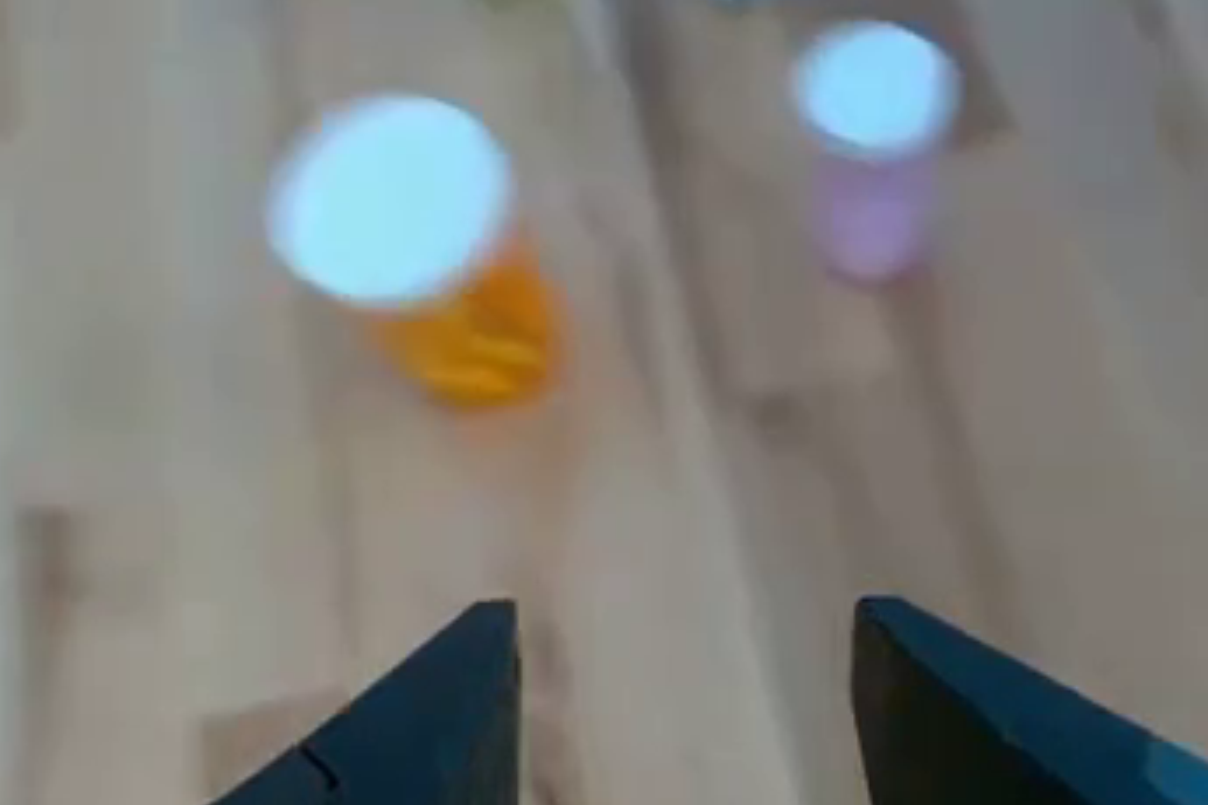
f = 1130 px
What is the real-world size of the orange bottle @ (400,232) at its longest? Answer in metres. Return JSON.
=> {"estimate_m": 0.074}
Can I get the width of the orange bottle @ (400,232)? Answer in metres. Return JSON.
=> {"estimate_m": 0.041}
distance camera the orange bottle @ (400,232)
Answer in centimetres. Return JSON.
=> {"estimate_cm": 21.7}
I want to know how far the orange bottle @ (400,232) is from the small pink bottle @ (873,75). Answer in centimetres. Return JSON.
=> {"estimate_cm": 9.4}
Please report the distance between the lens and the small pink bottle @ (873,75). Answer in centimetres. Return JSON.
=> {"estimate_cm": 21.2}
